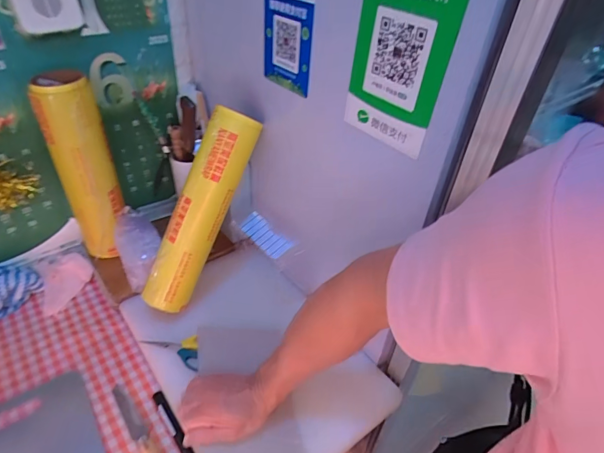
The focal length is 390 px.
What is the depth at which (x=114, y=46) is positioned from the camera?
74.2 cm

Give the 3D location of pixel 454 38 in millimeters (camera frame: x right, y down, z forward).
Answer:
(146, -182, 394)

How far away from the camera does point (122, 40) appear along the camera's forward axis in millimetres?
746

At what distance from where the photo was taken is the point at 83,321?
73.6 cm

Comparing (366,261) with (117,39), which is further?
(117,39)

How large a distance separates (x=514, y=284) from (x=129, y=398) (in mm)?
613

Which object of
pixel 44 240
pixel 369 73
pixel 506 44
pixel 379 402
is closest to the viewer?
pixel 506 44

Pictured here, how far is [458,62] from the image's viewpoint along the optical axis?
37.7cm

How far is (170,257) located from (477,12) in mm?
555

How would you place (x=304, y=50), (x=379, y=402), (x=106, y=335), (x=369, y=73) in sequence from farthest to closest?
(x=106, y=335) → (x=379, y=402) → (x=304, y=50) → (x=369, y=73)

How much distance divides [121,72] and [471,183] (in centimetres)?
70.1

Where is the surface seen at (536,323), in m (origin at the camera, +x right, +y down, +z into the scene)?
(0.124, 0.052, 0.222)

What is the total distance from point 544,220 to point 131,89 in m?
0.818

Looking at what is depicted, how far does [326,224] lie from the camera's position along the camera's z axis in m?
1.062

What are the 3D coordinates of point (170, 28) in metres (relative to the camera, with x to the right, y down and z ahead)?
(-0.277, -0.415, 0.802)

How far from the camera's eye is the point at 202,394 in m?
0.528

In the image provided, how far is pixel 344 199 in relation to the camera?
1.028m

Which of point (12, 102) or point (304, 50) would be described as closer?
point (304, 50)

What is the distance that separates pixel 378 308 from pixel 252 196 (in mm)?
526

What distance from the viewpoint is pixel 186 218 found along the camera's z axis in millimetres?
660

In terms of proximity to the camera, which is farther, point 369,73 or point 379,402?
point 379,402

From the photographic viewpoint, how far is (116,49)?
2.455ft

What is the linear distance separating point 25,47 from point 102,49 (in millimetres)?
132
